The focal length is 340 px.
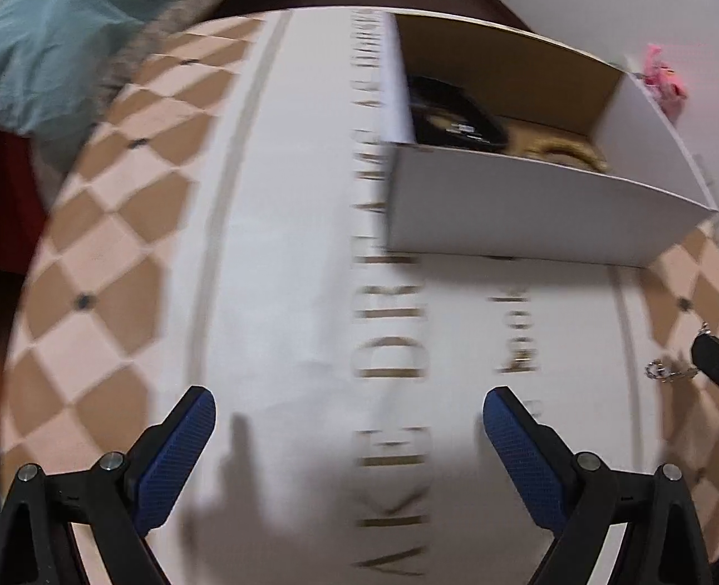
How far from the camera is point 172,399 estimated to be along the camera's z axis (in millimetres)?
133

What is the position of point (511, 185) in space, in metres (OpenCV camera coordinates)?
(0.055, -0.038, 0.111)

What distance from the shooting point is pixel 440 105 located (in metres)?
0.20

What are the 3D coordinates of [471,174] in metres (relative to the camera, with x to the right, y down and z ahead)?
(0.038, -0.040, 0.108)

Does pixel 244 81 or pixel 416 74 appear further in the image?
pixel 244 81

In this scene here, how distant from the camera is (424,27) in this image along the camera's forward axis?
0.15 metres

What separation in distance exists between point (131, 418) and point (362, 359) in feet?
0.38

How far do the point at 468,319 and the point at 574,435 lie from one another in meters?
0.08

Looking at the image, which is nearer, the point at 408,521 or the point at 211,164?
the point at 408,521

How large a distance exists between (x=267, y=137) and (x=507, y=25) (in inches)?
69.62

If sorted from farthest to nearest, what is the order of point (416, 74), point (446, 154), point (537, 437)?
point (416, 74) → point (446, 154) → point (537, 437)

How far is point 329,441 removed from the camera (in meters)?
0.13

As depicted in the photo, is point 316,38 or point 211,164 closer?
point 211,164

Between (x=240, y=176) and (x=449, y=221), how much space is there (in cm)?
12.1

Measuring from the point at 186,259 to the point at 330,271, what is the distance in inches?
2.98

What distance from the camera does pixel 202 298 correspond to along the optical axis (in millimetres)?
153

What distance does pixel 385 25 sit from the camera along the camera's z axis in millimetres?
133

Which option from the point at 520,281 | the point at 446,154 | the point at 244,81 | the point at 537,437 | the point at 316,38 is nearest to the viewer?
the point at 537,437

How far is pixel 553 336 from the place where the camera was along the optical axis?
0.493 feet

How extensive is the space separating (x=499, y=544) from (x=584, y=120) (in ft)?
0.91

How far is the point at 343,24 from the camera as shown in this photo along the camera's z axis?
26.3 centimetres

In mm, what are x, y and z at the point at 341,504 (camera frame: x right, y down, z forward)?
(-7, 87, 121)

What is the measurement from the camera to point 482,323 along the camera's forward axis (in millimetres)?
152
